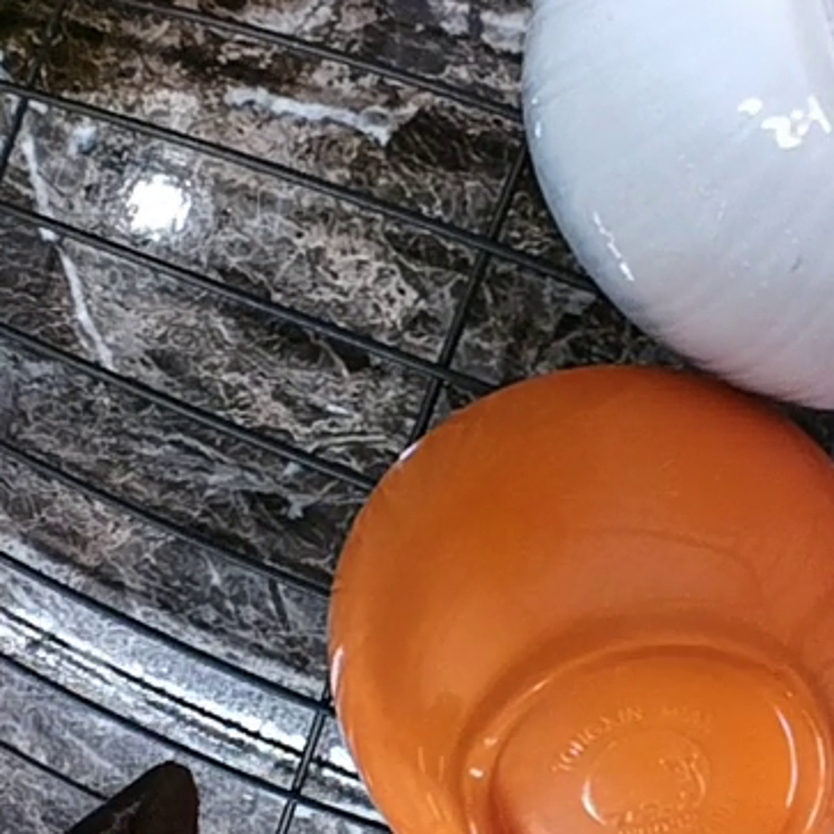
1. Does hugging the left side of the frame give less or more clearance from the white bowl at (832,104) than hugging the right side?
more
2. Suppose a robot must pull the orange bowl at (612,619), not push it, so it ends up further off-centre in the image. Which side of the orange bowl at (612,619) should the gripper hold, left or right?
right
